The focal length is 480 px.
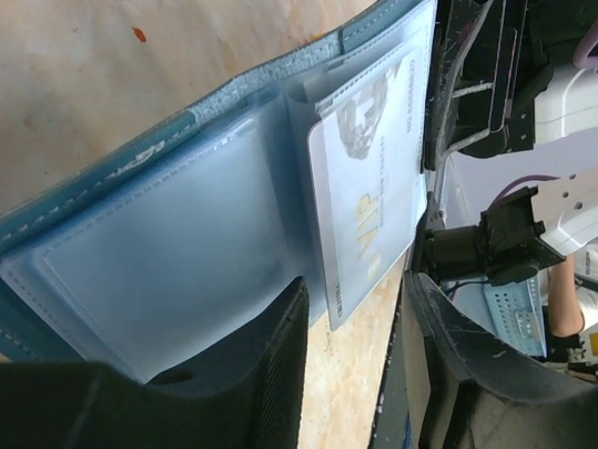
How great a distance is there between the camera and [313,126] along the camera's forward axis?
4.67 inches

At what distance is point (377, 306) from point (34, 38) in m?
0.322

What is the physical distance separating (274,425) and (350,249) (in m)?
0.082

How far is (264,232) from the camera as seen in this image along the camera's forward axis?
131 millimetres

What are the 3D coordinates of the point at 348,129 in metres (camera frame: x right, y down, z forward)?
(0.014, -0.025, 0.128)

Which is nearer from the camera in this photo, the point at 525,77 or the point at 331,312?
the point at 331,312

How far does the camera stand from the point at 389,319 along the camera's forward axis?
44.2 cm

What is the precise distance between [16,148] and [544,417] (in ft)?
0.577

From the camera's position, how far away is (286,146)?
12.4 cm

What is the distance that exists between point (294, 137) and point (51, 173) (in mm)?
99

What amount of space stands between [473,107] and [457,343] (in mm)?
171

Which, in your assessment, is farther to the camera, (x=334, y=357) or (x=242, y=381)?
(x=334, y=357)

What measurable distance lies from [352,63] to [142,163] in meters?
0.060

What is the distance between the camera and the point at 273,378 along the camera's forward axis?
7.6 centimetres

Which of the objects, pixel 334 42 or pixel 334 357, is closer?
pixel 334 42

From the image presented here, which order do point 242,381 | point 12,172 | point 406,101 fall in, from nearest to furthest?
point 242,381
point 406,101
point 12,172

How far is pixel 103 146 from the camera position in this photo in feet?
0.650

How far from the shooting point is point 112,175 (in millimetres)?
99

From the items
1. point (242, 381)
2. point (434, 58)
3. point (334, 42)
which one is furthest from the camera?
point (434, 58)

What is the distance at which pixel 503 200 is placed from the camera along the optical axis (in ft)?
1.672

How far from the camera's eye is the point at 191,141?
0.352 ft

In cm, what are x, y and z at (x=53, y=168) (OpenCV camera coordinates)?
(-8.4, -2.0, 17.8)

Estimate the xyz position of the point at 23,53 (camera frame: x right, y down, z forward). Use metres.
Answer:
(-0.093, -0.058, 0.175)
